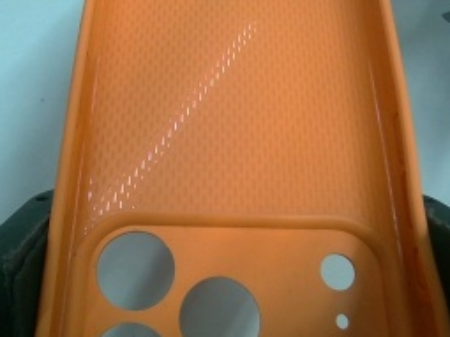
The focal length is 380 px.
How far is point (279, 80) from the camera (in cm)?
9.5
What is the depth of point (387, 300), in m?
0.077
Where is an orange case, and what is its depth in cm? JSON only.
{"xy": [239, 145], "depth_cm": 8.8}
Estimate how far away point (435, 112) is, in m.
0.183
